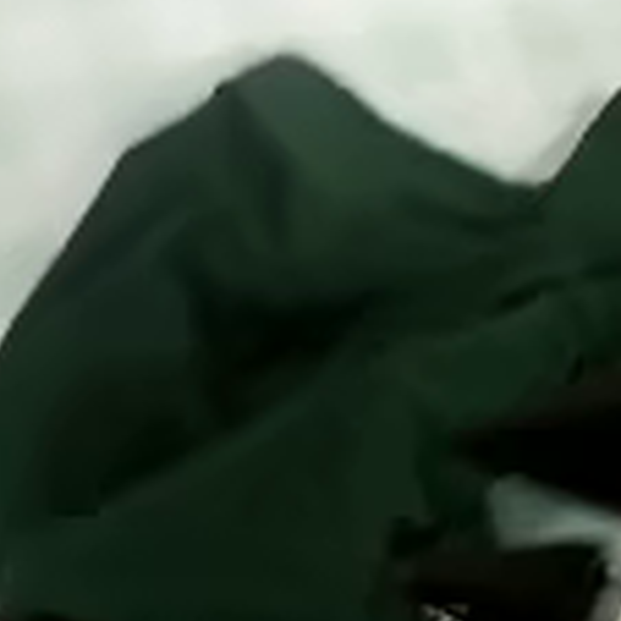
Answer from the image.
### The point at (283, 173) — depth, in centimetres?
66.2 centimetres

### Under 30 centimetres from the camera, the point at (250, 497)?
no

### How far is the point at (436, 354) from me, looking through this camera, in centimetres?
63.0 centimetres

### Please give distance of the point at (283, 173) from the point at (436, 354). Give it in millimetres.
119 millimetres

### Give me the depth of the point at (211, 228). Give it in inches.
25.1 inches

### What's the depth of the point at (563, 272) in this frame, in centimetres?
68.3 centimetres

